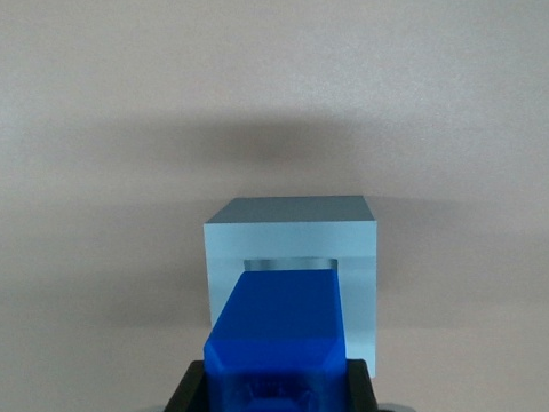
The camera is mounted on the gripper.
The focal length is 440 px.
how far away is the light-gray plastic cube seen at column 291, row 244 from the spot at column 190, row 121 12.6 centimeters.
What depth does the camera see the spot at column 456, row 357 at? 31.7 centimeters.
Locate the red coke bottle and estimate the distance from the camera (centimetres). No red coke bottle in this image.
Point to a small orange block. Can't see any small orange block.
